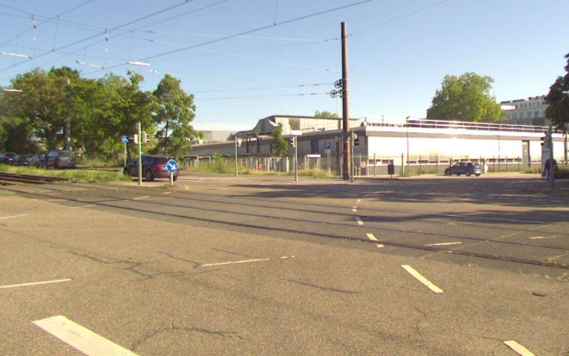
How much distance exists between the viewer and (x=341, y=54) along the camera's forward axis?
122 ft

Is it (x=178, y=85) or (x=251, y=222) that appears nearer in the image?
(x=251, y=222)

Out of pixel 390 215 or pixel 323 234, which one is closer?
pixel 323 234

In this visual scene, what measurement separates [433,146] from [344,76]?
109ft

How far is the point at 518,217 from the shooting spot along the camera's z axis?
12839 millimetres

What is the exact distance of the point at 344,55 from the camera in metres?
37.1

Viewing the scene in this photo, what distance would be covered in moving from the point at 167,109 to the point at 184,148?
4290 mm

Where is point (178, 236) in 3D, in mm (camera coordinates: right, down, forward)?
(-2069, 1116, 10879)

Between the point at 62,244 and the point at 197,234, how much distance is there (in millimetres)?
2421

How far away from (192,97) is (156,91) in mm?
3993

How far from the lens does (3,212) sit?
16.7 metres

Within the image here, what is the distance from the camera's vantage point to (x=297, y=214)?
14934 mm

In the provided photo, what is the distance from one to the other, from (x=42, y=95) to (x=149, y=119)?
22533 millimetres

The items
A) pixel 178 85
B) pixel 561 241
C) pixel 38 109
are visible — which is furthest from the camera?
pixel 38 109

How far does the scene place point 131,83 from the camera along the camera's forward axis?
6110 centimetres

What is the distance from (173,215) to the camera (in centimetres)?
1535

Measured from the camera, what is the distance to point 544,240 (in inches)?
358

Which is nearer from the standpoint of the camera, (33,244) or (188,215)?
(33,244)

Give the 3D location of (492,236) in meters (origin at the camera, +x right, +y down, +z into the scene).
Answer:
(3.95, 1.09, 9.60)

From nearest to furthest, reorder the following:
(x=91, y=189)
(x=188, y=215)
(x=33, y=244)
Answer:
(x=33, y=244)
(x=188, y=215)
(x=91, y=189)

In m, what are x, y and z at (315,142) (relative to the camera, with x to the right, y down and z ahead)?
(4.32, -4.73, 70.82)

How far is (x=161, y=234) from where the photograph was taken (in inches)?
441

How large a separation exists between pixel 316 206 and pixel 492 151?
2467 inches
